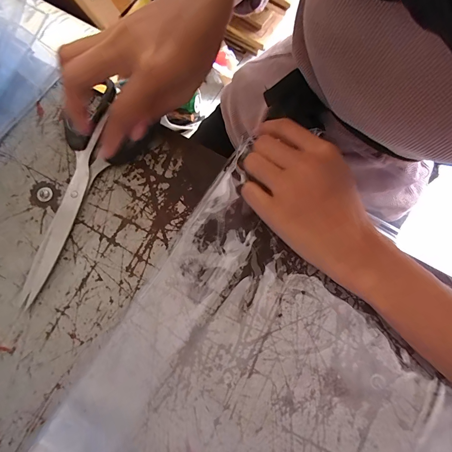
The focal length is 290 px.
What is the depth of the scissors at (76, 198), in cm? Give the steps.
Edge pixels: (156, 124), (22, 306)
Physical span across the view ≈ 18.4 cm
Apparent span = √((156 - 22)² + (306 - 124)²) = 226 px
Depth = focal length × physical span / apparent span = 290 × 18.4 / 226 = 23.6 cm
